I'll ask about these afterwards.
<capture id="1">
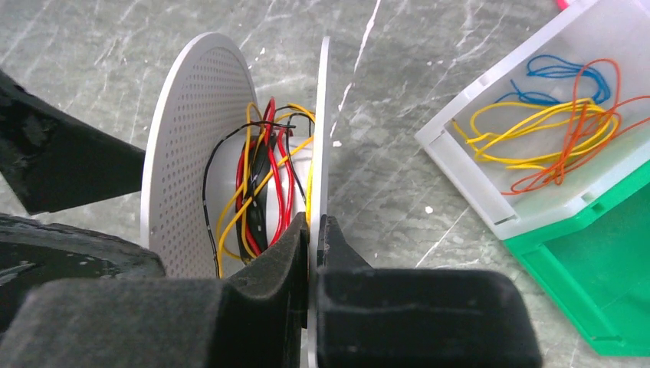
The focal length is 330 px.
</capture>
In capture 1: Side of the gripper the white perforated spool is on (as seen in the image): left
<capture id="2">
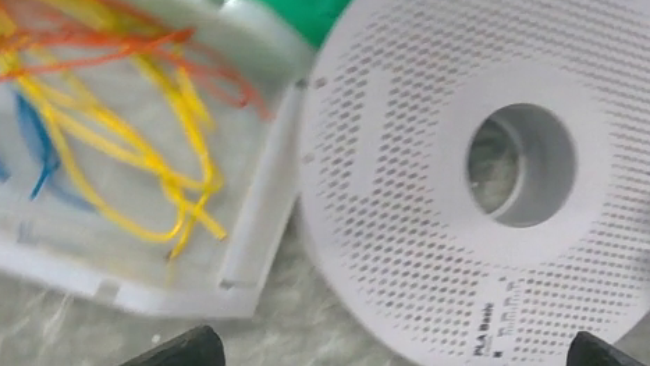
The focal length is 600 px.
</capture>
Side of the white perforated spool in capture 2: right.
